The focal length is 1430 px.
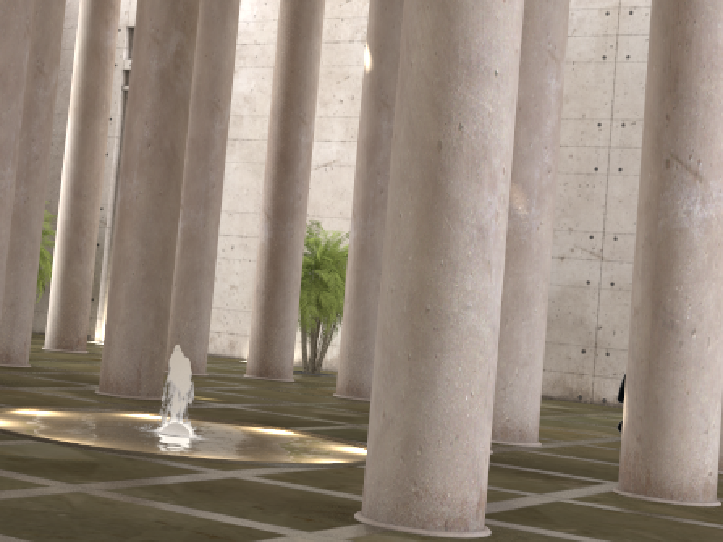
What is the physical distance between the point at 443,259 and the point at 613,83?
61.5ft

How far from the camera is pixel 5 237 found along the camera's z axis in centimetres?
1757

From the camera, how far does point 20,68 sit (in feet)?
57.6

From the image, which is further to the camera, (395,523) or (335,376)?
(335,376)

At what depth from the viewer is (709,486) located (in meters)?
12.6

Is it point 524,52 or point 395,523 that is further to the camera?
point 524,52

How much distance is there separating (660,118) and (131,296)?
7.39 metres

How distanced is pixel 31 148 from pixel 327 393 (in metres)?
5.88

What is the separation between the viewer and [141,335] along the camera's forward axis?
1754 centimetres

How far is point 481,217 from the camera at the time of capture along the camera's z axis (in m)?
9.39

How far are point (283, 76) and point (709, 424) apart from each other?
44.5 feet

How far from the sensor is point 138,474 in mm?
10558

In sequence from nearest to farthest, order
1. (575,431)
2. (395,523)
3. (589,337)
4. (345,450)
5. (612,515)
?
(395,523) < (612,515) < (345,450) < (575,431) < (589,337)

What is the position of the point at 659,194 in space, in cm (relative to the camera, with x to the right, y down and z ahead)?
(253, -67, 1270)

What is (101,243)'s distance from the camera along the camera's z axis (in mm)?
32793

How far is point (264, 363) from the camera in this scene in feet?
80.3

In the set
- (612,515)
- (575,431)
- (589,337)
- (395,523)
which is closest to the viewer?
(395,523)

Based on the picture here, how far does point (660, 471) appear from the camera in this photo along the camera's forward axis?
1256cm

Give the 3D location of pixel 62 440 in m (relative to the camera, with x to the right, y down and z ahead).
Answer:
(-2.51, 1.43, 11.96)

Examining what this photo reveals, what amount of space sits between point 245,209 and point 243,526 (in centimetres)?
2248

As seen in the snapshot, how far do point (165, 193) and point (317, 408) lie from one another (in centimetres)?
359

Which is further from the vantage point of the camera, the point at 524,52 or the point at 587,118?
the point at 587,118

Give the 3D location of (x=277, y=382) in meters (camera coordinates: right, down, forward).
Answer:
(-1.40, 1.84, 23.90)
